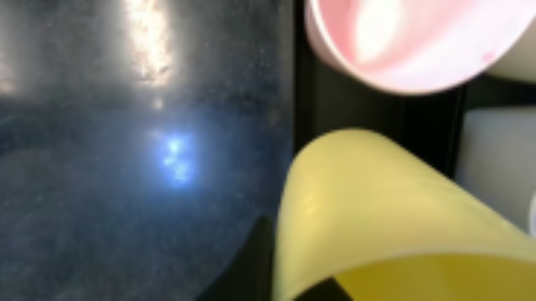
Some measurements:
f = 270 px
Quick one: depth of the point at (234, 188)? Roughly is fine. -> 188 millimeters
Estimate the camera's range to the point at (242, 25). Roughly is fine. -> 165 millimeters
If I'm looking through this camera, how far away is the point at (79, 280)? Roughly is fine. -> 198 millimeters
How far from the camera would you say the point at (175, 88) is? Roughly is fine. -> 171 millimeters
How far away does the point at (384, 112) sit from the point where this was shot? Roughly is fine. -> 182 millimeters
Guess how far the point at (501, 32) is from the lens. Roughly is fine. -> 92 millimeters
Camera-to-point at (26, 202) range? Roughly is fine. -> 182 millimeters
